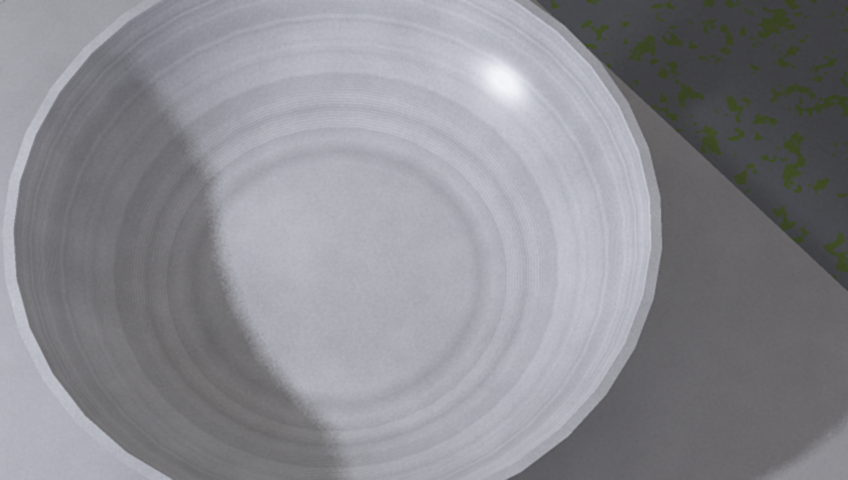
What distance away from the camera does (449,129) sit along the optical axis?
0.613 metres

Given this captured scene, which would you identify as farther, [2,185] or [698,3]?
[698,3]

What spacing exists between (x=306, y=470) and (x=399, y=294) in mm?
65

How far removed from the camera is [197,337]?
58.4 cm

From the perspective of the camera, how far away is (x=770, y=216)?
1.198 metres

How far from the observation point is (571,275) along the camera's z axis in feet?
1.909

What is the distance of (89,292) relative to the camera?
575 millimetres

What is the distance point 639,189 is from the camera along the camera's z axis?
570 mm

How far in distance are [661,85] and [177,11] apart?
2.223 feet

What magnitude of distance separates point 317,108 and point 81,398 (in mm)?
127

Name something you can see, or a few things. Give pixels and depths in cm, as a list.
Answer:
- bowl (332, 238): 60.0 cm

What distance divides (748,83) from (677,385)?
26.93 inches

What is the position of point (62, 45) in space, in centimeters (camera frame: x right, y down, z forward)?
(-11.4, -6.1, 63.6)

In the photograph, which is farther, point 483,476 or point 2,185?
point 2,185

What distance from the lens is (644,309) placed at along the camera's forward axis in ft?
1.800

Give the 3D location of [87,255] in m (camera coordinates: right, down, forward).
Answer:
(-0.097, 0.004, 0.581)

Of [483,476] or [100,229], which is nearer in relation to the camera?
[483,476]

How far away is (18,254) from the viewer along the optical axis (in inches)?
21.90
